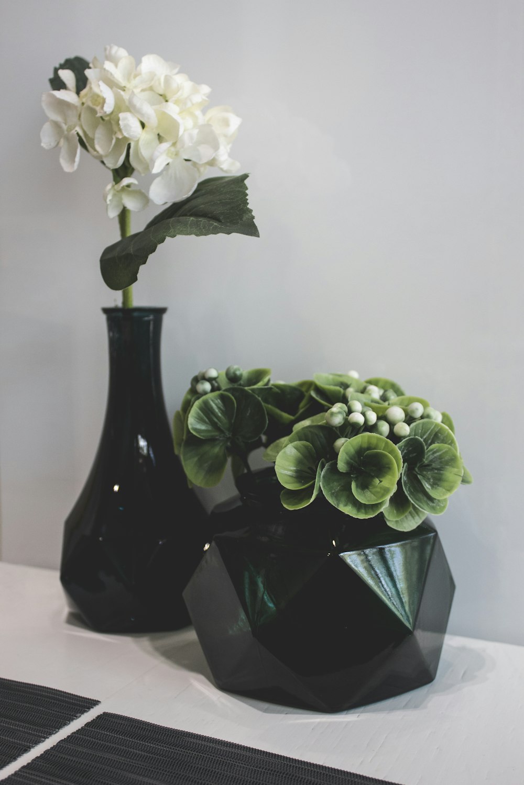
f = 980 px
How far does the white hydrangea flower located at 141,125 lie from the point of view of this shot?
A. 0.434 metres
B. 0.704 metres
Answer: B. 0.704 metres
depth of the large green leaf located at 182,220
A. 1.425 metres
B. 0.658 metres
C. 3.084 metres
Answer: B. 0.658 metres
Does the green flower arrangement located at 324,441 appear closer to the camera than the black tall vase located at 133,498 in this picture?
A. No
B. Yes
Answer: B. Yes
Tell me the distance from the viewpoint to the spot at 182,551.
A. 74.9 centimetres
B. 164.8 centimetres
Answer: A. 74.9 centimetres
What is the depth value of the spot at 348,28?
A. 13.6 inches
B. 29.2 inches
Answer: B. 29.2 inches
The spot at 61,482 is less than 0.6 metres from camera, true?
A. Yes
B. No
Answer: B. No
